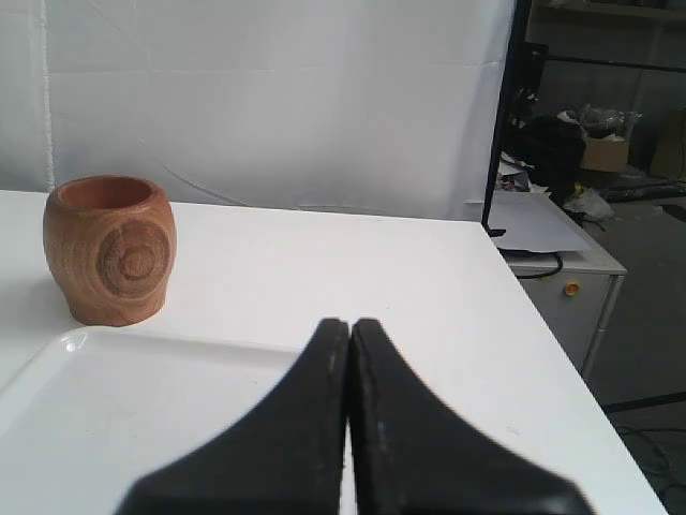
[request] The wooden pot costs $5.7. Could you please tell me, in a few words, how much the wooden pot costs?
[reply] $5.7
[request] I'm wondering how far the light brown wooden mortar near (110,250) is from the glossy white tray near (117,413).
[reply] ~0.124 metres
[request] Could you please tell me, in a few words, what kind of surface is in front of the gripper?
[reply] A white tabletop
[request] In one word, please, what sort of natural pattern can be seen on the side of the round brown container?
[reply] Woodgrain
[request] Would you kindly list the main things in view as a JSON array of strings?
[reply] ["wooden pot", "tray", "table", "gripper fingers", "cabinet", "post", "cardboard box", "cables"]
